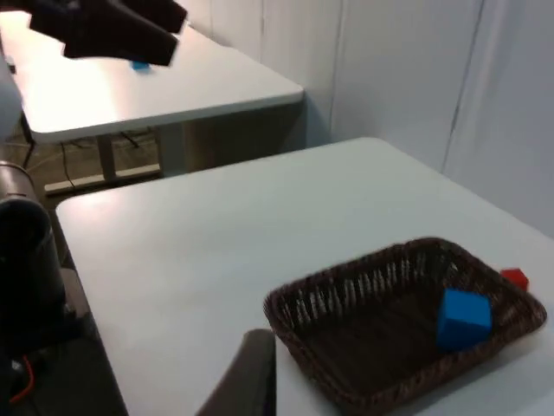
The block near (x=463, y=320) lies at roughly 59.6 cm from the camera.
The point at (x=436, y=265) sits 72.3 cm from the camera.
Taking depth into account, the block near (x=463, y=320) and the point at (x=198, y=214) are 45.8 cm apart.
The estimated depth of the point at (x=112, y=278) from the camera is 73.1 cm.
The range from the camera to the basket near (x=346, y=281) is 66.6 cm.
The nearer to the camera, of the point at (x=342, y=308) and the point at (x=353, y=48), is the point at (x=342, y=308).
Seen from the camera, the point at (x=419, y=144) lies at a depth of 107.4 cm.
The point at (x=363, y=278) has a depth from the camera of 67.9 cm.
